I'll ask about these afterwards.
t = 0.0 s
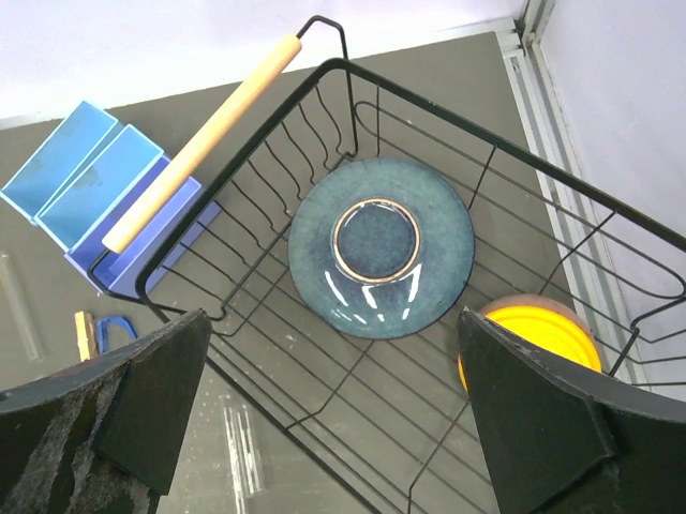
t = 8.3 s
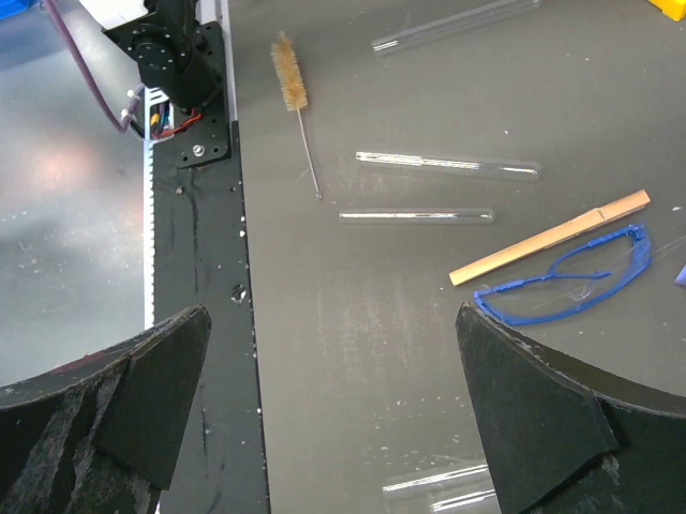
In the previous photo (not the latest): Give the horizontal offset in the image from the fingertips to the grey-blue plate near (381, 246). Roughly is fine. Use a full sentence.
Laterally, the grey-blue plate near (381, 246) lies away from the gripper tips by 46 millimeters to the right.
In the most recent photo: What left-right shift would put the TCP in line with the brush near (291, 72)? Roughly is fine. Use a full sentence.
The arm's lateral step to align the jaws with the brush near (291, 72) is 54 millimeters to the left.
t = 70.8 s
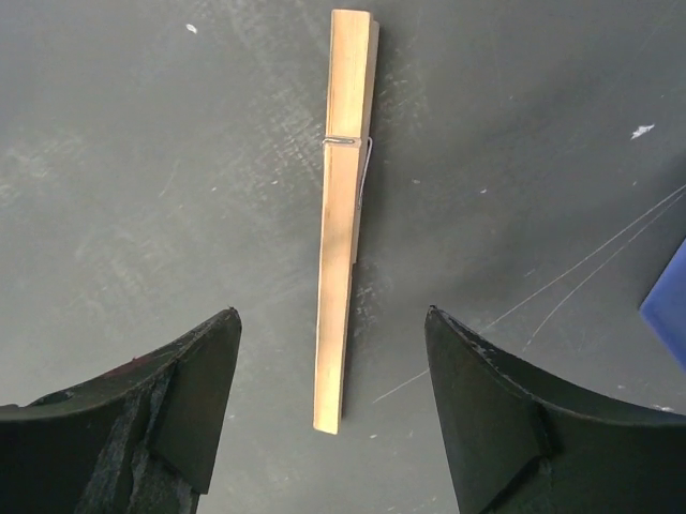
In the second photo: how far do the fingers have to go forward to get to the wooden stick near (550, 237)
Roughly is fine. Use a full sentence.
The fingertips would draw even with the wooden stick near (550, 237) after a forward move of 170 millimeters.
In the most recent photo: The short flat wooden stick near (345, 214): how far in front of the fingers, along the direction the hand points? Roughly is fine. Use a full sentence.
The forward offset of the short flat wooden stick near (345, 214) from the gripper's fingertips along the gripper's axis is 29 millimeters.
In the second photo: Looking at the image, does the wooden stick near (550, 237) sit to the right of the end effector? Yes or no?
yes
